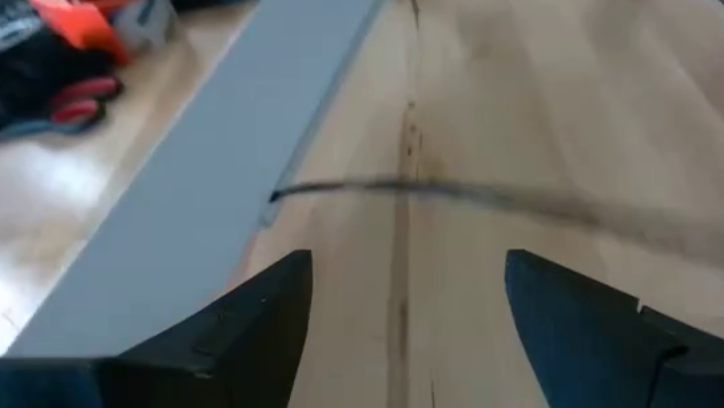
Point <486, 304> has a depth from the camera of 8 in.
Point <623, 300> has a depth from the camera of 3 in.
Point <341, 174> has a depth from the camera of 11 in.
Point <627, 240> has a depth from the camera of 8 in.
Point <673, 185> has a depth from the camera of 9 in.
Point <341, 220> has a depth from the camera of 10 in.
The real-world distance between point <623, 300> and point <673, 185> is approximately 7 in.
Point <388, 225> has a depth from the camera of 10 in.
